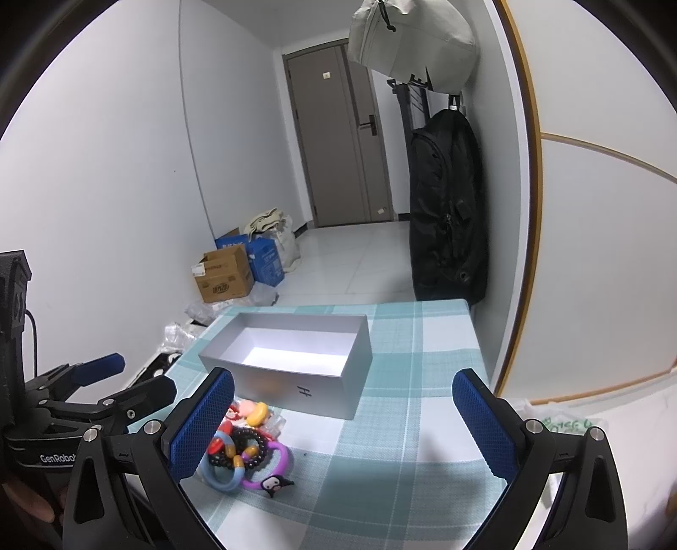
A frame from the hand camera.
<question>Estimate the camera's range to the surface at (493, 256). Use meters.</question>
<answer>Approx. 0.449 m.</answer>
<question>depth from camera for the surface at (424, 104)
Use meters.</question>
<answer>Approx. 1.118 m.</answer>
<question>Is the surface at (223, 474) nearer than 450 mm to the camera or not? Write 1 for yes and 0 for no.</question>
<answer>1</answer>
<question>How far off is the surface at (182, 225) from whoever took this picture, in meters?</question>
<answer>Approx. 1.134 m.</answer>
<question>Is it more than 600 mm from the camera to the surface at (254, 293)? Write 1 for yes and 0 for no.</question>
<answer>1</answer>
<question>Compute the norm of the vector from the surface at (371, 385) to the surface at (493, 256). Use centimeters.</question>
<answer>Approx. 36.1 cm.</answer>
